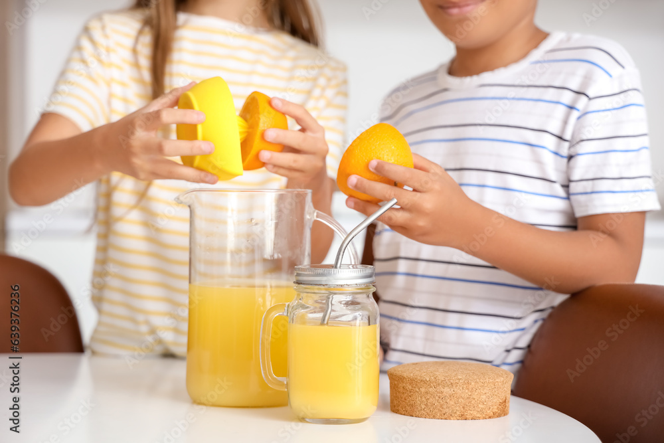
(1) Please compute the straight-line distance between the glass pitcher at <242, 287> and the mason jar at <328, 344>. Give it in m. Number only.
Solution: 0.109
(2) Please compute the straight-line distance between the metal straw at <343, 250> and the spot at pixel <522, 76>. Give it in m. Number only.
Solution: 0.466
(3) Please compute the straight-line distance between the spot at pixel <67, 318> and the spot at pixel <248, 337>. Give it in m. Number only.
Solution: 0.501
